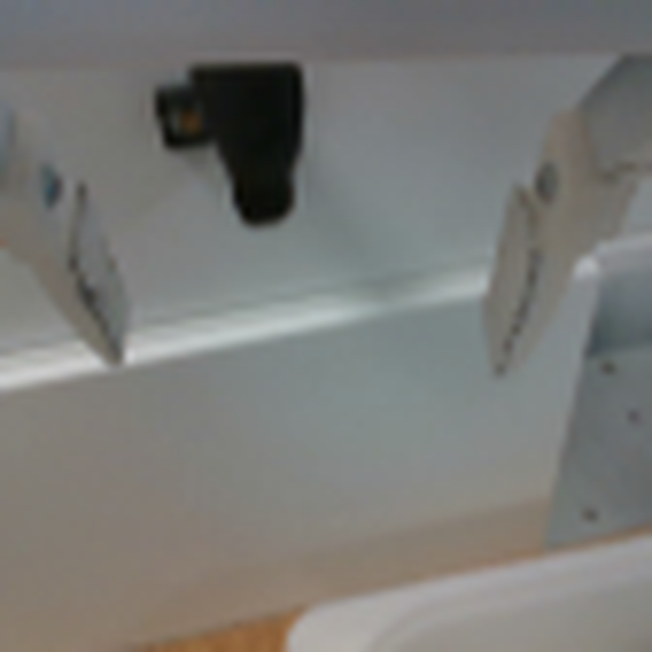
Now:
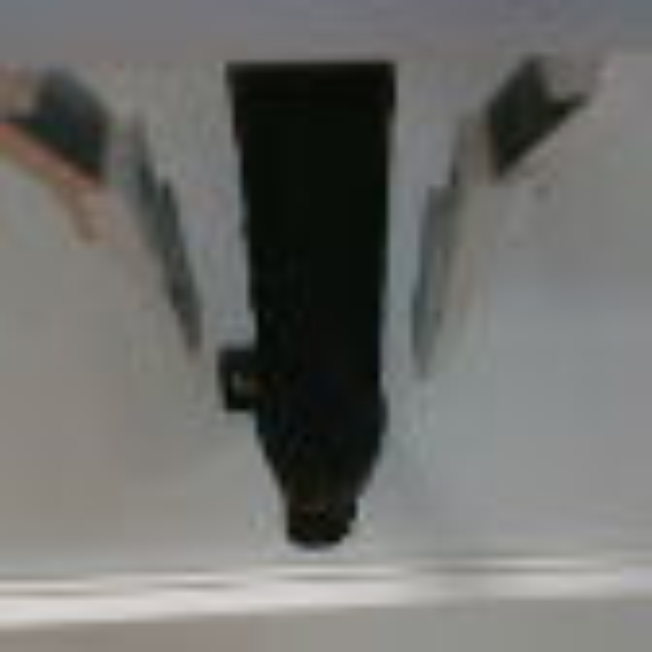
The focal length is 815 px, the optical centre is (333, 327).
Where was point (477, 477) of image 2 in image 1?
[398, 201]
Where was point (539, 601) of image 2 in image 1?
[462, 307]
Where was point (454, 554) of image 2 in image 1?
[388, 279]
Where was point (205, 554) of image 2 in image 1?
[177, 307]
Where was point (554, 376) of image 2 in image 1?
[450, 92]
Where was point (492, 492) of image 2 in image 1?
[413, 214]
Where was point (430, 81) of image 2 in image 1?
out of view
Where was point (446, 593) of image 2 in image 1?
[385, 312]
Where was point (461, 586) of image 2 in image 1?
[397, 303]
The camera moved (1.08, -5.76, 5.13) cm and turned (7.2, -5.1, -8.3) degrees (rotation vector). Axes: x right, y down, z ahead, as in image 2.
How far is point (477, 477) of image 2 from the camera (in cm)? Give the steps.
Same point in image 1: (398, 201)
Lens distortion: small
With the camera's turn undone = (398, 201) rotated by (-7.2, 5.1, 8.3) degrees = (481, 319)
Disparity in y = 319 − 477 = -158 px
Pixels from centre = 319 − 327 = -8 px
Depth = (focal length × move down − pixels from centre × move ahead) / disparity = (815 × (-5.76) − (-8) × 5.13) / (-158) = (-4694.4 − (-41.04)) / (-158) = -4653.36 / (-158) = 29.5 cm
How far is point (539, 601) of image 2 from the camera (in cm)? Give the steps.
Same point in image 1: (462, 307)
Lens distortion: small
With the camera's turn undone = (462, 307) rotated by (-7.2, 5.1, 8.3) degrees = (533, 435)
Disparity in y = 435 − 601 = -166 px
Pixels from centre = 435 − 327 = 108 px
Depth = (focal length × move down − pixels from centre × move ahead) / disparity = (815 × (-5.76) − 108 × 5.13) / (-166) = (-4694.4 − 554.04) / (-166) = -5248.44 / (-166) = 31.6 cm
